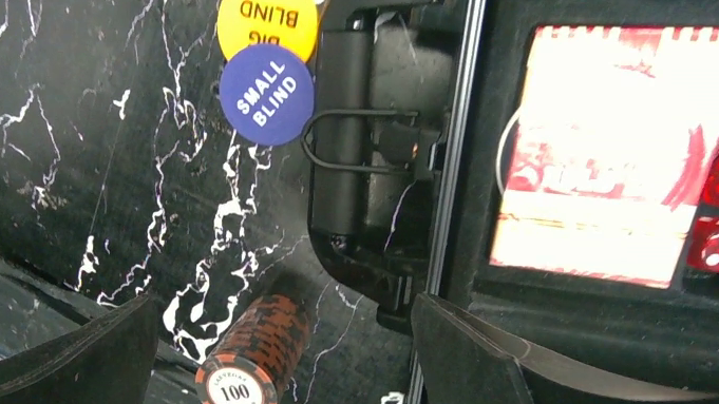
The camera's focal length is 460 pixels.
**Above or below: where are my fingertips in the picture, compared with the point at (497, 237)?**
Below.

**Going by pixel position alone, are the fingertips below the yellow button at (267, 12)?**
Yes.

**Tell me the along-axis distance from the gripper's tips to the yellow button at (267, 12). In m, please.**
0.132 meters.

